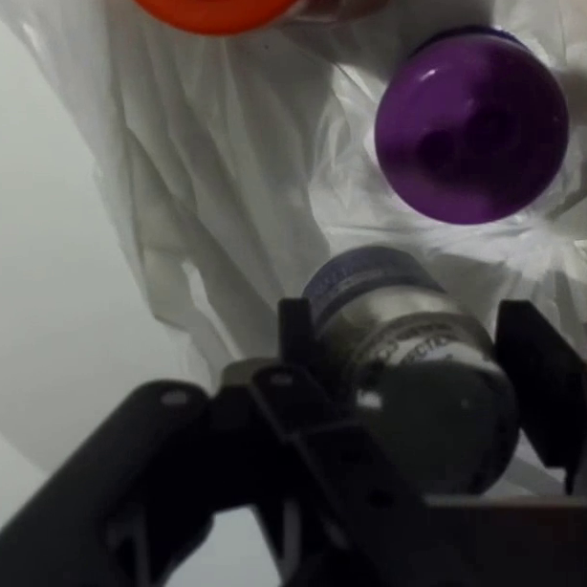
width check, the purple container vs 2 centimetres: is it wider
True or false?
true

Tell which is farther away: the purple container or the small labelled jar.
the purple container

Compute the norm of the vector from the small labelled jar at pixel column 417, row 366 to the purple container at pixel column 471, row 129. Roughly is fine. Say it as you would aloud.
six centimetres

